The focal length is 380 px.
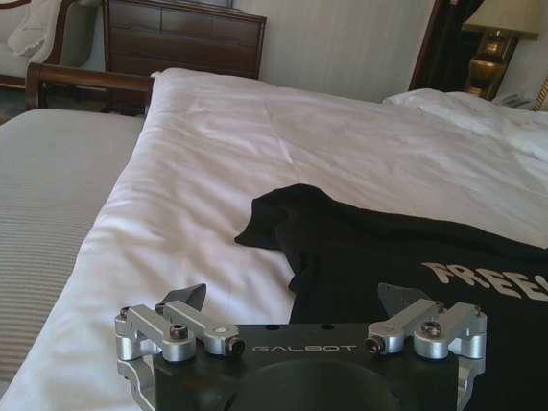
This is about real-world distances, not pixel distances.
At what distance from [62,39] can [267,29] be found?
163.1cm

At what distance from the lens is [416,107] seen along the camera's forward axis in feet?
5.622

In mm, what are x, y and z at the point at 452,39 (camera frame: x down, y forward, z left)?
(-1487, 3374, -1601)

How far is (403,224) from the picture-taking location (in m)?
0.531

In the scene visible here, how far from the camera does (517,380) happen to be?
0.326 meters

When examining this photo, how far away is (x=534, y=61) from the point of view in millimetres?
2331

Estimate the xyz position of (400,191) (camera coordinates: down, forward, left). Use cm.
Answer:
(-2.6, 70.6, -23.6)

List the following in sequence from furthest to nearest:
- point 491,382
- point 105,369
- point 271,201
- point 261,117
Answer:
1. point 261,117
2. point 271,201
3. point 491,382
4. point 105,369

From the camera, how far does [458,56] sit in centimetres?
341.0

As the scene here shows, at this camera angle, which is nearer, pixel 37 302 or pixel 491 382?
pixel 491 382

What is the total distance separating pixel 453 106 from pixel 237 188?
1348 mm

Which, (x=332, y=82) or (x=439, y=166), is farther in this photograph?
(x=332, y=82)

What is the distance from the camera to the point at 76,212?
31.04 inches

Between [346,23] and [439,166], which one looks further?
[346,23]

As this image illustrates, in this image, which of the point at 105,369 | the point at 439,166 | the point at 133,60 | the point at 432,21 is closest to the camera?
the point at 105,369

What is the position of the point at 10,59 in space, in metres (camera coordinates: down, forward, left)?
(-0.973, 2.483, 1.753)

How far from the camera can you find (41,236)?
2.291ft

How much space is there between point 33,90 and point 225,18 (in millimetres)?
1738

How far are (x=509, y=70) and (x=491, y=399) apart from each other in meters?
2.812

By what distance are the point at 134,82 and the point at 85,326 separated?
136.5cm

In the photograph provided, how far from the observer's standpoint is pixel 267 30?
3.291 metres

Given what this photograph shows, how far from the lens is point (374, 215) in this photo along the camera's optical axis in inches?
21.31

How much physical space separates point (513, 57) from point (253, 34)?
5.911ft
